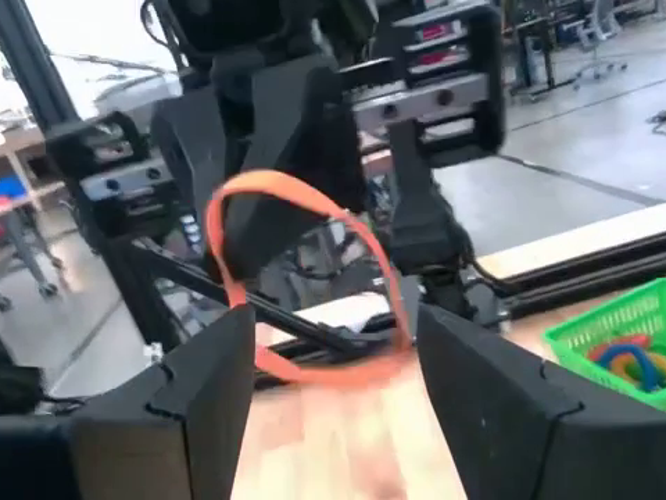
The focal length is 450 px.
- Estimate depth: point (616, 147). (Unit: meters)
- 3.478 meters
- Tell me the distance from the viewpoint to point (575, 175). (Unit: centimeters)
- 324.3 centimeters
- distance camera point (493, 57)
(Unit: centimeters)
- 17.8 centimeters
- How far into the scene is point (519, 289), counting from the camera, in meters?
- 0.608 meters
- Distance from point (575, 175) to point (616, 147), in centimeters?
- 53.8 centimeters
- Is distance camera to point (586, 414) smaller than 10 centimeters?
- yes
